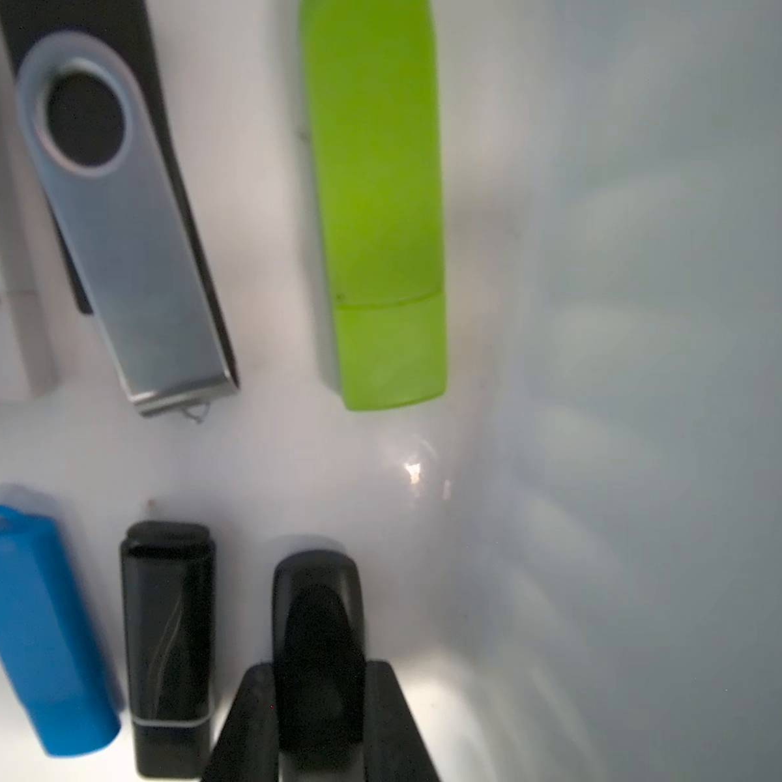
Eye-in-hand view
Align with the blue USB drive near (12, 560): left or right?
left
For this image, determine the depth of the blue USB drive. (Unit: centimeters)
8.4 cm
